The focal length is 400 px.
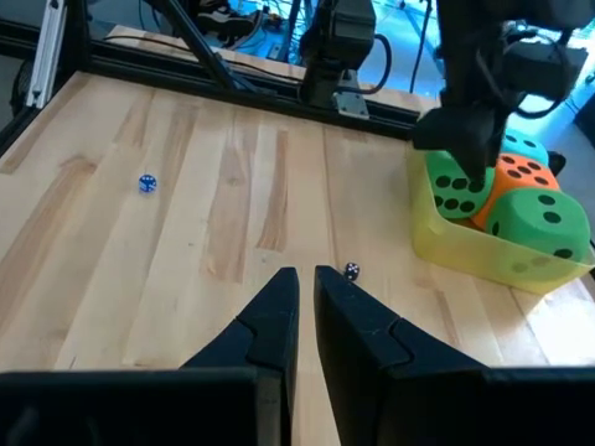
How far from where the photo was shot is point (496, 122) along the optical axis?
1.340ft

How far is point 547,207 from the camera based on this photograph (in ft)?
1.470

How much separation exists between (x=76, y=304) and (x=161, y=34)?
562 mm

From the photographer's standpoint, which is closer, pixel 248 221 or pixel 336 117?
pixel 248 221

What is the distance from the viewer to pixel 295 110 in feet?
2.049

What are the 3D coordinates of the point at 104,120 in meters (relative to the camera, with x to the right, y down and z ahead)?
(-0.248, -0.131, 0.504)

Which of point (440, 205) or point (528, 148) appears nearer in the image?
point (440, 205)

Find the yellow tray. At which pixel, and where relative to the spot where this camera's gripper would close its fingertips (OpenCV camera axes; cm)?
(474, 248), offset (19.3, 1.0, 35.4)

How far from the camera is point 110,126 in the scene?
1.632 feet

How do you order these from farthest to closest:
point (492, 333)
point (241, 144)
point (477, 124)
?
point (241, 144), point (492, 333), point (477, 124)

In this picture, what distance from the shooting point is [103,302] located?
0.334 metres

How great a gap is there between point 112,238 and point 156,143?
0.543 ft

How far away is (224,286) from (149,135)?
0.805ft

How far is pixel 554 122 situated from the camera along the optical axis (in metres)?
3.427

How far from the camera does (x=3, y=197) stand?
14.92 inches

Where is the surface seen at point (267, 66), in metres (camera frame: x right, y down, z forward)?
(-0.053, -0.271, 0.695)

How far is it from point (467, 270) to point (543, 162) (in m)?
0.188

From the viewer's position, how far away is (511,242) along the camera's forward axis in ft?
1.508
